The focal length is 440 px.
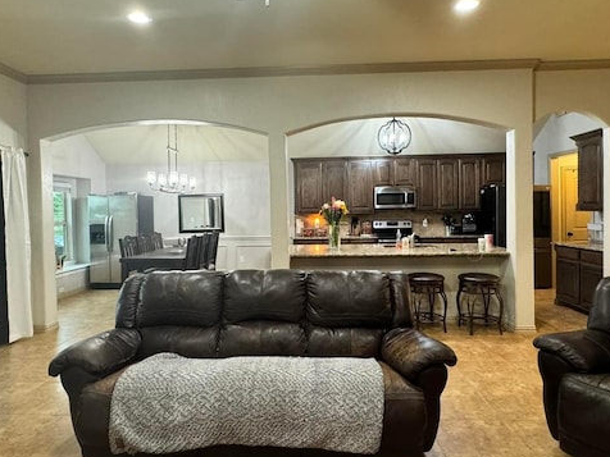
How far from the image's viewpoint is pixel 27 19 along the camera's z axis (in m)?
3.50

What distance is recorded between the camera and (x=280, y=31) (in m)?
3.80

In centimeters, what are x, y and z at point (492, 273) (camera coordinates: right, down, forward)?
(217, 52, 510)

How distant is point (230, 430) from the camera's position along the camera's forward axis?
227cm

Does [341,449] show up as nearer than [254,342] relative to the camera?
Yes

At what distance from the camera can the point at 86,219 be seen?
793 centimetres

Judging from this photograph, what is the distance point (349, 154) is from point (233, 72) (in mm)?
3672

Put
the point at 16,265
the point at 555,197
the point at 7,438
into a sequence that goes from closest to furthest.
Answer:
the point at 7,438, the point at 16,265, the point at 555,197

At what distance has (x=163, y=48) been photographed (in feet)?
13.6

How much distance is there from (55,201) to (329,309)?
21.1 feet

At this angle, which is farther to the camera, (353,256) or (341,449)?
(353,256)

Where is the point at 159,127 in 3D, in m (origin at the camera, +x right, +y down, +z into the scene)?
(-2.61, -1.82, 7.77)

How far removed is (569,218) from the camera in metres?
7.74

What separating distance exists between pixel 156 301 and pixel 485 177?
6.60m

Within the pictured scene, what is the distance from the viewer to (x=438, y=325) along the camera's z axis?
5101 millimetres

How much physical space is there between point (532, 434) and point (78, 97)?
17.5 ft

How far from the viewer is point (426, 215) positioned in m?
8.32

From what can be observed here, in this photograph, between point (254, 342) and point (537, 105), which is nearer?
point (254, 342)

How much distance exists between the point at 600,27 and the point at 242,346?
4.02m

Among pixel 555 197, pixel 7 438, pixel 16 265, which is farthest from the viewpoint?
pixel 555 197

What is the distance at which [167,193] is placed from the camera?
8765 millimetres

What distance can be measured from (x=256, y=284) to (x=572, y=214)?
6.91 meters

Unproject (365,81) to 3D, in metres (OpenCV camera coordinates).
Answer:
(0.66, -1.62, 4.77)
